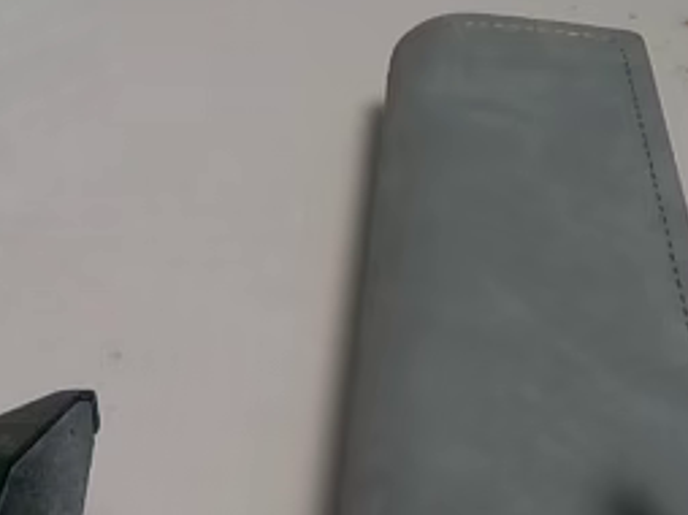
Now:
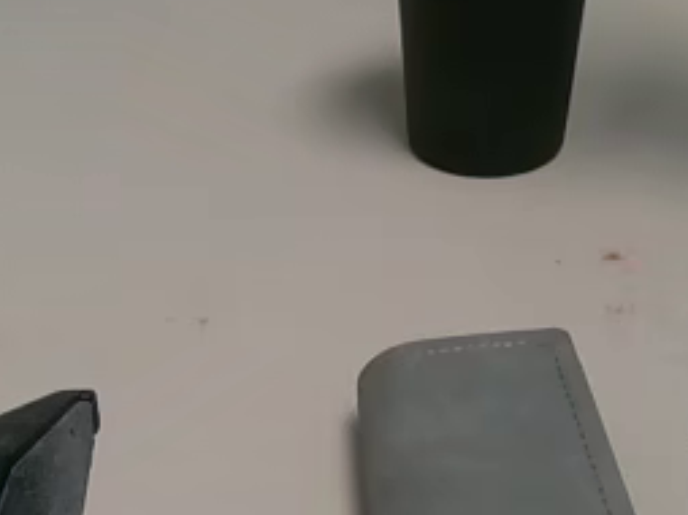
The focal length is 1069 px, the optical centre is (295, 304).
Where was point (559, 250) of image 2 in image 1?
[636, 7]
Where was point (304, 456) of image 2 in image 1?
[316, 128]
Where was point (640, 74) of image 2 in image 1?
out of view
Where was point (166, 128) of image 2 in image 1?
out of view
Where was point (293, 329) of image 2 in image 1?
[329, 17]
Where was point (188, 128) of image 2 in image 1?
out of view
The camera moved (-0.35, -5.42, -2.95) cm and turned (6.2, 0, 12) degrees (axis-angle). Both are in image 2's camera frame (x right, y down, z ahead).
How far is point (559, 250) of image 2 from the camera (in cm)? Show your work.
Match in image 1: (636, 7)
Lens distortion: small
Without the rotation = (636, 7) rotated by (-6.2, 0, -12) degrees = (571, 66)
Shift in y = 66 - 250 = -184 px
Pixels from centre = 66 - 304 = -238 px
Depth = (focal length × move down - pixels from centre × move ahead) / shift = (1069 × (-5.42) - (-238) × (-2.95)) / (-184) = (-5793.98 - 702.1) / (-184) = -6496.08 / (-184) = 35.3 cm
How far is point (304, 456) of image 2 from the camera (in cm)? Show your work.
Match in image 1: (316, 128)
Lens distortion: small
Without the rotation = (316, 128) rotated by (-6.2, 0, -12) degrees = (291, 244)
Shift in y = 244 - 456 = -212 px
Pixels from centre = 244 - 304 = -60 px
Depth = (focal length × move down - pixels from centre × move ahead) / shift = (1069 × (-5.42) - (-60) × (-2.95)) / (-212) = (-5793.98 - 177) / (-212) = -5970.98 / (-212) = 28.2 cm
